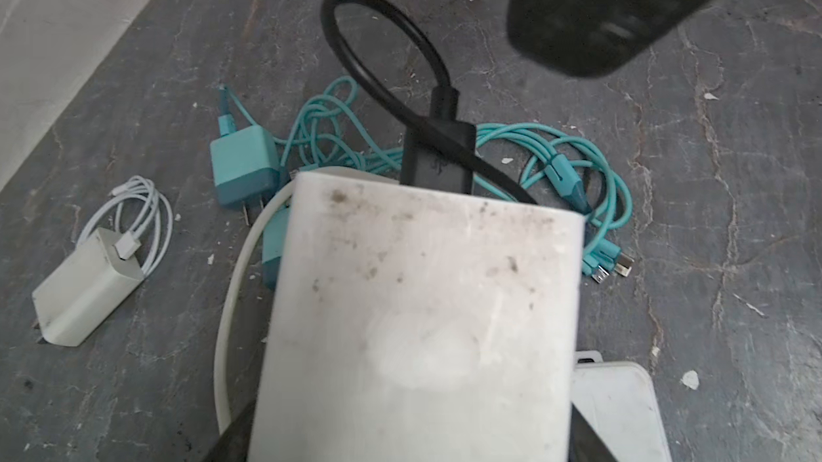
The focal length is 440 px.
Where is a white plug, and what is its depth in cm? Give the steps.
Location: (94, 278)
Edges: (63, 261), (112, 310)
Size in pixels = √((112 - 63)² + (310 - 261)²) = 69 px
True size ≈ 4.7 cm
Depth = focal length · true size / size in pixels = 440 · 4.7 / 69 = 30.0 cm
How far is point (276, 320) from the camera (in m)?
0.075
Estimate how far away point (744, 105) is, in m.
0.260
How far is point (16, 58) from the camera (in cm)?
42.9
